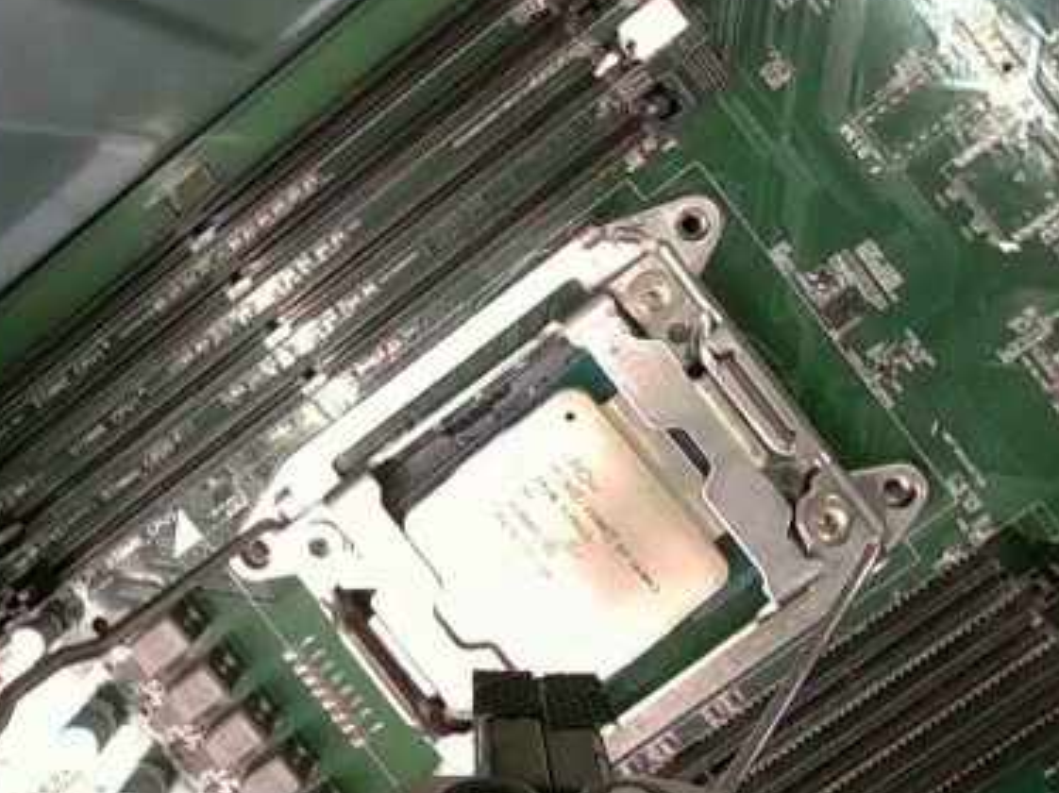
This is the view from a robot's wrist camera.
Prompt: Would cropping away the right half of this picture keep the thin lever in view?
Response: No

Prompt: Suppose the thin lever is moved to where the cpu now sits. Which way does it go in the image, right or left?
Response: Left

Prompt: Which way should the camera pan to bring the cover at <695, 363> to the middle of the frame: right or left?
Response: Right

Prompt: If this image were a map with north pointing up, which of the cpu or the thin lever would lie further north?
Response: The cpu

